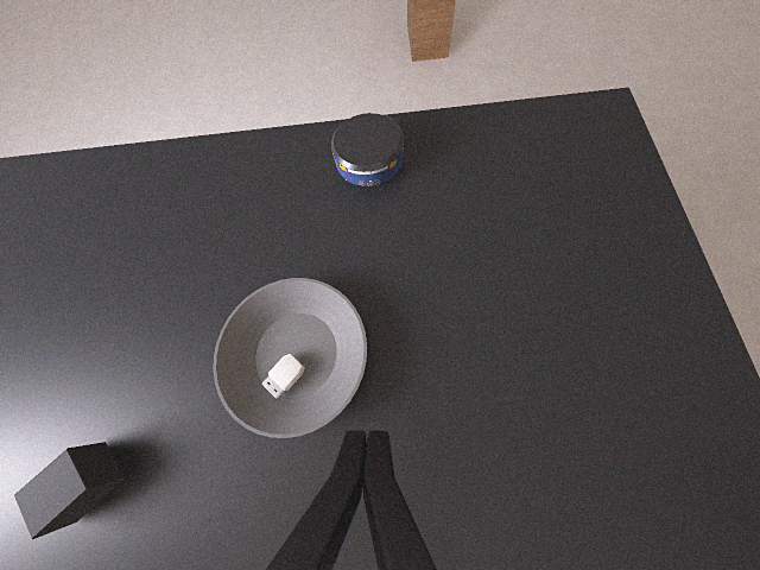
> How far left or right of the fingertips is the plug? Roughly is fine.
89 mm left
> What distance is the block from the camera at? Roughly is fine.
253 mm
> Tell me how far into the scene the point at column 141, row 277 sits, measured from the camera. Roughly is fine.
356 mm
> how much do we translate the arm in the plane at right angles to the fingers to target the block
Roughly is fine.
254 mm left; 105 mm down
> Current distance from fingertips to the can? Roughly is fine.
305 mm
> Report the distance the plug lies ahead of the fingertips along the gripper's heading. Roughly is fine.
144 mm
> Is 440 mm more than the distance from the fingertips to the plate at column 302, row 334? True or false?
true
